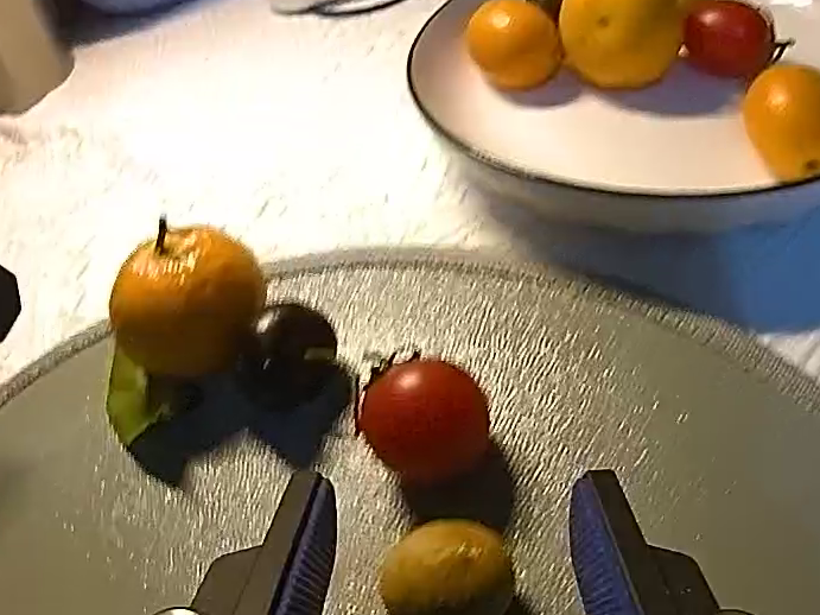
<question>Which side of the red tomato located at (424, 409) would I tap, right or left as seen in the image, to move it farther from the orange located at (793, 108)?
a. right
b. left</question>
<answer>a.</answer>
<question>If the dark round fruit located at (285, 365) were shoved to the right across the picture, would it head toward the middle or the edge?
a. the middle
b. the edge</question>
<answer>a.</answer>
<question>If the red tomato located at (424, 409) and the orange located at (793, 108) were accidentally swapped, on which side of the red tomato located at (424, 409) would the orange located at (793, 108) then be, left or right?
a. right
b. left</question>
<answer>b.</answer>
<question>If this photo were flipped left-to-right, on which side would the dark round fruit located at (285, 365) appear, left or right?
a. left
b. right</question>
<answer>b.</answer>
